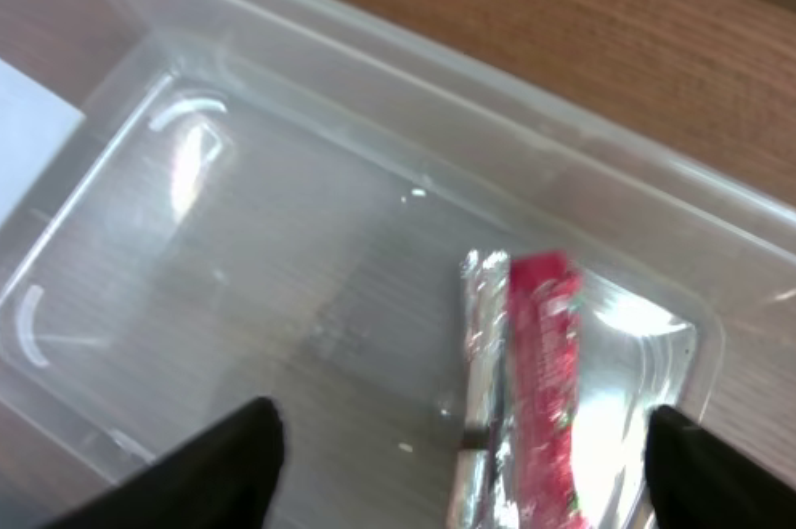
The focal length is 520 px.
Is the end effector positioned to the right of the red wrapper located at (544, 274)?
No

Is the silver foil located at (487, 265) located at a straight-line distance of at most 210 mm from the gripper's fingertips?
Yes

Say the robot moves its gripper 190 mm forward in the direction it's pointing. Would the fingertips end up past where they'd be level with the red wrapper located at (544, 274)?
Yes

